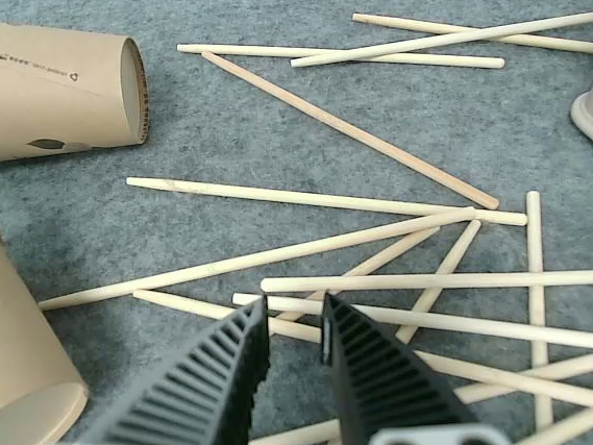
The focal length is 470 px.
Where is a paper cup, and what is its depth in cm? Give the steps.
Pixel: (65, 91)
Edges: (64, 30), (64, 152)
Size in pixels = 152 − 30 = 122 px
Physical size ≈ 5.4 cm
Distance from the camera = focal length × physical size / size in pixels = 470 × 5.4 / 122 = 20.8 cm
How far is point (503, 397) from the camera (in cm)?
16.9
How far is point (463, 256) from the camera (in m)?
0.20
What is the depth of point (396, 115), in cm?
24.0
